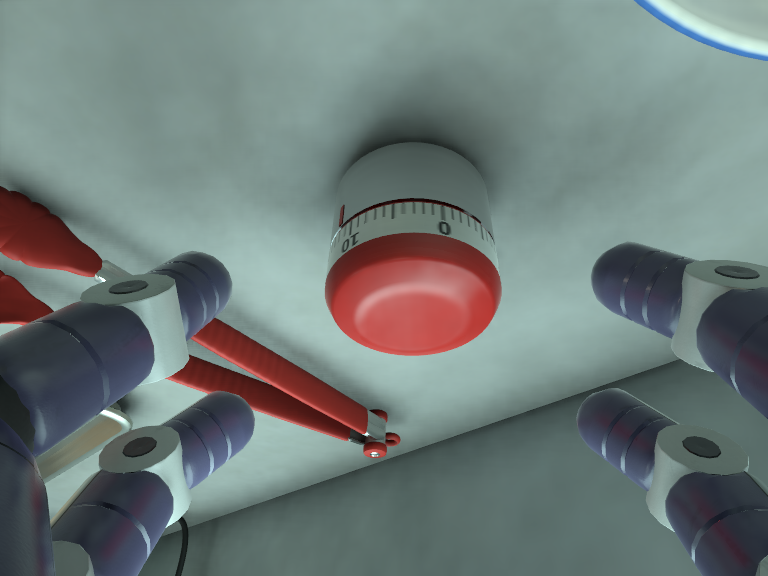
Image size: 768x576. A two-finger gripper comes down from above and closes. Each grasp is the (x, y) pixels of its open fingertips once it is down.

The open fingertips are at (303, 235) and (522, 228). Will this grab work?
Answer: Yes

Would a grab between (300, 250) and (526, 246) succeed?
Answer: Yes

